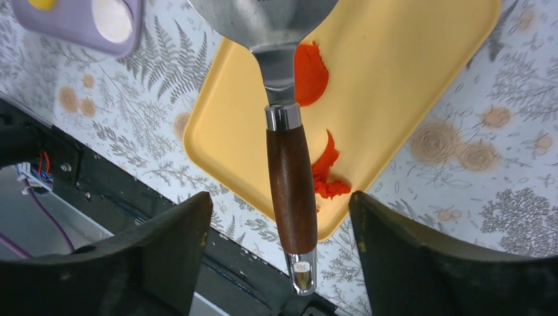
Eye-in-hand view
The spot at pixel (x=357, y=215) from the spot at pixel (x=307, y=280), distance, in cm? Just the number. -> 7.2
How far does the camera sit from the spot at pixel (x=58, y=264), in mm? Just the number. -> 48
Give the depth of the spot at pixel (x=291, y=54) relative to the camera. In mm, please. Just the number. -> 138
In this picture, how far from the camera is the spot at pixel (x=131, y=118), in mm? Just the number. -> 399
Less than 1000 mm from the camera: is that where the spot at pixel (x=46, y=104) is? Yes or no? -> yes
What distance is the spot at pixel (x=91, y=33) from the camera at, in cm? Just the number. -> 37.8
